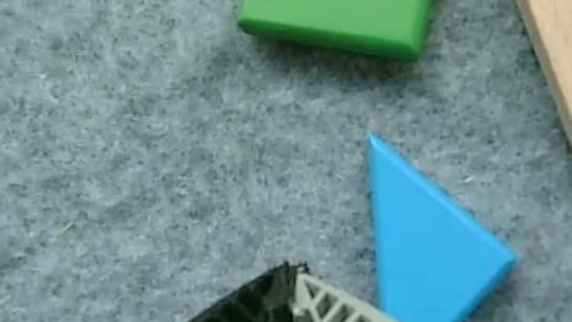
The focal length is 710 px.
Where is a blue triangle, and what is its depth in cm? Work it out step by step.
Position in the image: (434, 248)
Edge pixels: (377, 274), (446, 194)
Size in pixels = √((446 - 377)² + (274 - 194)²) = 106 px
Actual size ≈ 1.9 cm
Depth = focal length · actual size / size in pixels = 710 · 1.9 / 106 = 12.7 cm
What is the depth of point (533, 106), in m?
0.134
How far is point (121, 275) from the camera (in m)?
0.145
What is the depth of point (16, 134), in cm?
15.1
